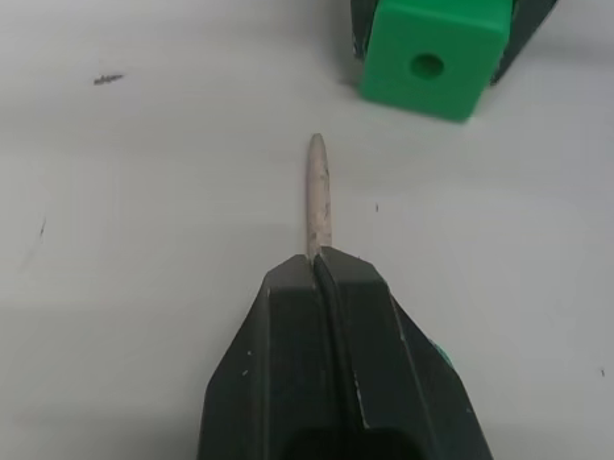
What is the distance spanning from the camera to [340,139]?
124mm

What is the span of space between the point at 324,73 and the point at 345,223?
0.05 meters

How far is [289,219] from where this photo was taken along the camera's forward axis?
0.11 metres

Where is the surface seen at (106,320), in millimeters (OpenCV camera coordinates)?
(-38, 17, 94)

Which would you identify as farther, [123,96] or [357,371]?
[123,96]

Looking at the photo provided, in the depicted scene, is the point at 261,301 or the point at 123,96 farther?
the point at 123,96

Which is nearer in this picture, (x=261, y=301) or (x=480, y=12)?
(x=261, y=301)

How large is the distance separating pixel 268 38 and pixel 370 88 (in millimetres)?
34

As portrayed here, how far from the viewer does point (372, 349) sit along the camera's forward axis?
66 mm

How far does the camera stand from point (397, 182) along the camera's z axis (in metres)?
0.12

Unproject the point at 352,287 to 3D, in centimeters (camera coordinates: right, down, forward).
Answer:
(0.6, 0.8, 7.5)

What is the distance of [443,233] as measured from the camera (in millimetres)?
112

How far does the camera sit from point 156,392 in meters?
0.09

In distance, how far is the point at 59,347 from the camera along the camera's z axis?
3.59 inches

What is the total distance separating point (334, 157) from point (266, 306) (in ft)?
0.18

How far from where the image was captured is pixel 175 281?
100 mm

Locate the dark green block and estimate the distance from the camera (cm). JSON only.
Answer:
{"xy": [435, 28], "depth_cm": 11.1}
